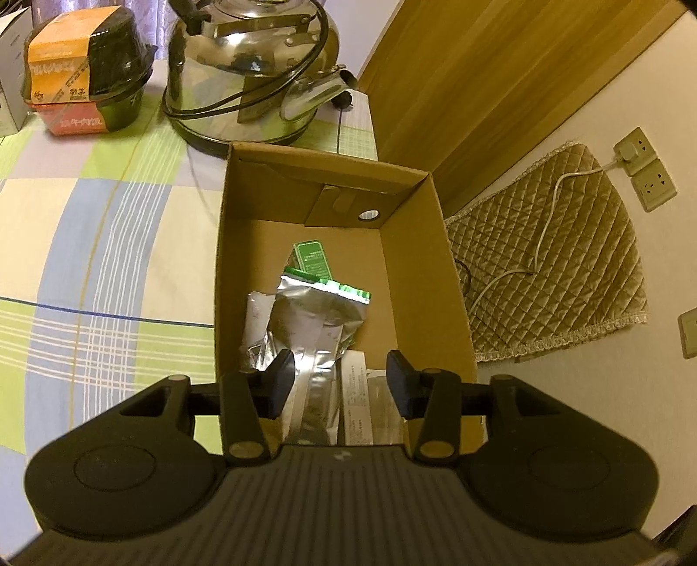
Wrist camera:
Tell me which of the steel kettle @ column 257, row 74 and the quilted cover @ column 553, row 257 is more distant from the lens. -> I'd go with the quilted cover.
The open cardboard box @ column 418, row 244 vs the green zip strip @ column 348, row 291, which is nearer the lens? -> That's the green zip strip.
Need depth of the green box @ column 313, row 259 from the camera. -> Depth: 13.0 inches.
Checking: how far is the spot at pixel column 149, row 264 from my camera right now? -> Approximately 12.6 inches.
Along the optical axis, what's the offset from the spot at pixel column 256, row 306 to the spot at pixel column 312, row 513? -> -11.5 inches.
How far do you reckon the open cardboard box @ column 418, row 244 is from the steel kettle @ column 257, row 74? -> Around 10.3 inches.
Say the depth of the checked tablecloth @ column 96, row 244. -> The camera is 11.8 inches from the checked tablecloth @ column 96, row 244.
